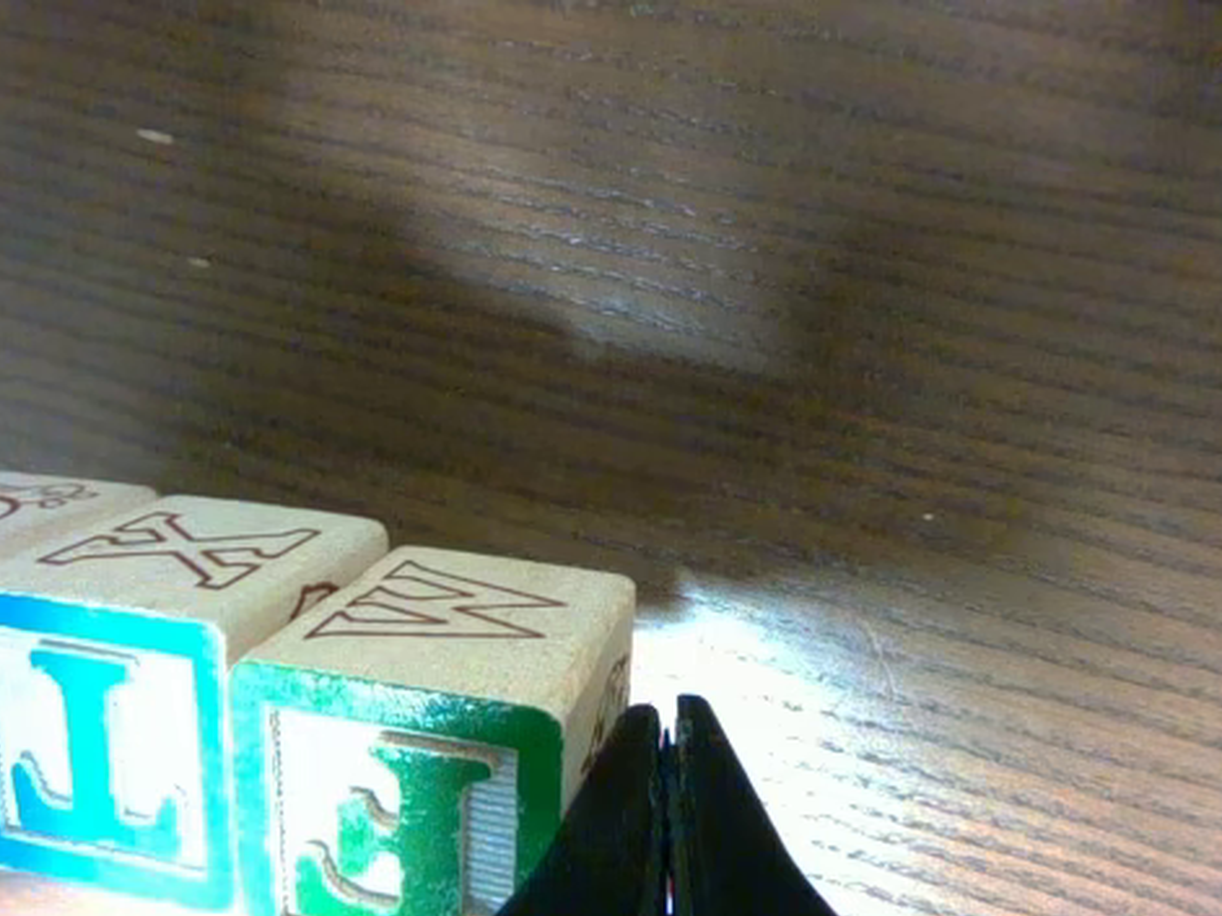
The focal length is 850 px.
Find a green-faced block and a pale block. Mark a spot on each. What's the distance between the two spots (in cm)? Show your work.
Green-faced block: pixel (431, 699), depth ≈ 8.0 cm
Pale block: pixel (97, 631), depth ≈ 8.5 cm
Gap across the image ≈ 3.6 cm
Depth gap = 8.5 − 8.0 = 0.5 cm
Distance = √(gap across the image² + depth gap²) = √(3.6² + 0.5²) = 3.6 cm
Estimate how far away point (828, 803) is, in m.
0.119
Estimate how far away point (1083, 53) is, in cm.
9.4
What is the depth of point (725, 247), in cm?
10.5
